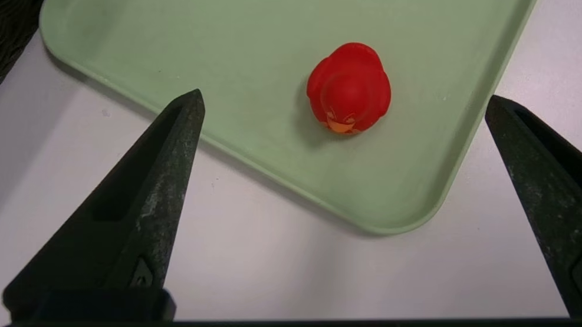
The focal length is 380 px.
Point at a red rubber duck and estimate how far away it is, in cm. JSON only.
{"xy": [349, 83], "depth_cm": 18.8}
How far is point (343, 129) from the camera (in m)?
0.196
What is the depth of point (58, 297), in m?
0.059
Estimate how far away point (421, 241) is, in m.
0.211
